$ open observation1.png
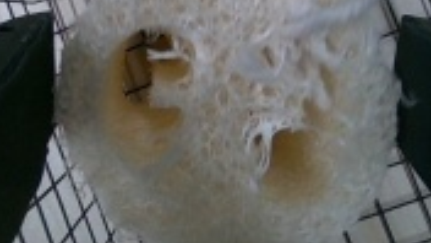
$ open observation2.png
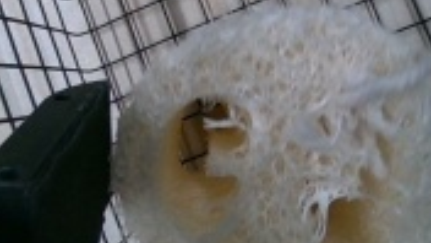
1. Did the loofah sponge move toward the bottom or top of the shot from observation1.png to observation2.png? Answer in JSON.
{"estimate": "bottom"}
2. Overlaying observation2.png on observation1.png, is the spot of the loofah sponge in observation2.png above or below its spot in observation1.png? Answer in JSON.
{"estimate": "below"}
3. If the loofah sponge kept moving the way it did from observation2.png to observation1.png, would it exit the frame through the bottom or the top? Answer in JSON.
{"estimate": "the top"}
